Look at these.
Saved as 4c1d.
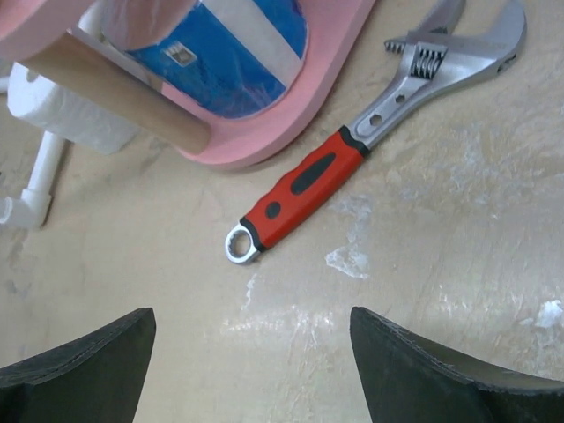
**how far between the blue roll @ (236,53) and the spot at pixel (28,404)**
~22 cm

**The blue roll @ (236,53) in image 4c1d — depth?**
~24 cm

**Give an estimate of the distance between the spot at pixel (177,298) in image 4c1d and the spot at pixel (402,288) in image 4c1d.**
~19 cm

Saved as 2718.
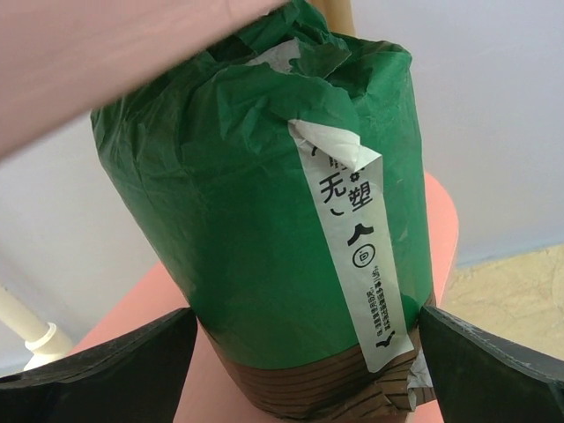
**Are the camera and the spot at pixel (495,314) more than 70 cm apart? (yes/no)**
no

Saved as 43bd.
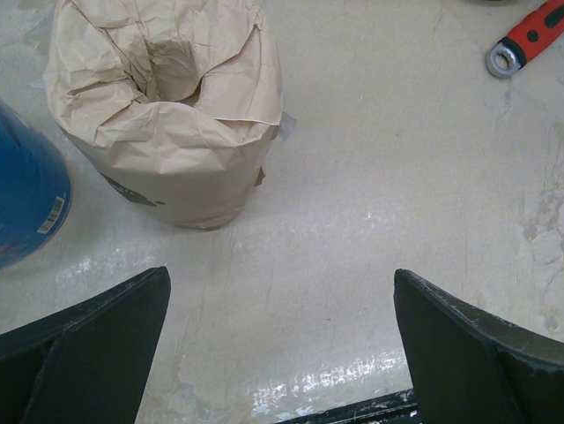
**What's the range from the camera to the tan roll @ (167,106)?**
~16 cm

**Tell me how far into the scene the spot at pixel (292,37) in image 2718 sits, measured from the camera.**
~10 cm

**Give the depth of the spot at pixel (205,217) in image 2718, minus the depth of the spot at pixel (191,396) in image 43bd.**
-17 cm

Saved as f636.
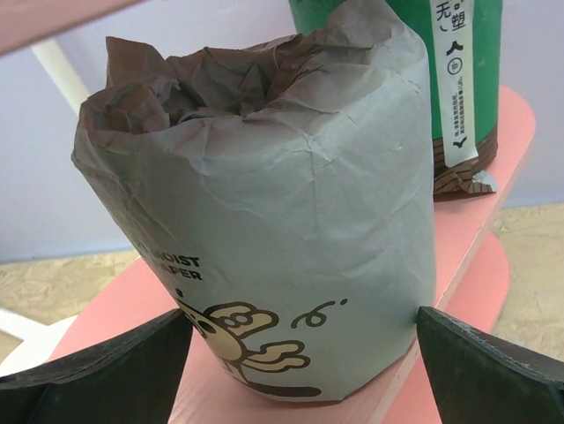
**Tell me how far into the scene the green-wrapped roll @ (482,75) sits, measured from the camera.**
~20 cm

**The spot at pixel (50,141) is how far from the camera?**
~50 cm

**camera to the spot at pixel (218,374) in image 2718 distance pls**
~18 cm

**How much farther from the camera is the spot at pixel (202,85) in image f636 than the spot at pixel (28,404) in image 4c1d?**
6 cm

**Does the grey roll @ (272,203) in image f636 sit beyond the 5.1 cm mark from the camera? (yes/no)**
yes

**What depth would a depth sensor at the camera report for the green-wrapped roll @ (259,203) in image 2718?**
~9 cm

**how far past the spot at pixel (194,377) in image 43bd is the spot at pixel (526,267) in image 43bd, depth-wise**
~6 cm

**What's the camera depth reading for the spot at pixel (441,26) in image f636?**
~18 cm

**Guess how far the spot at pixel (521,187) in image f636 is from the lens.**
~45 cm

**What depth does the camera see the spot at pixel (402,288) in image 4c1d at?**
~25 cm

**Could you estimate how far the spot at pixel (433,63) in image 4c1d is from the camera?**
~26 cm

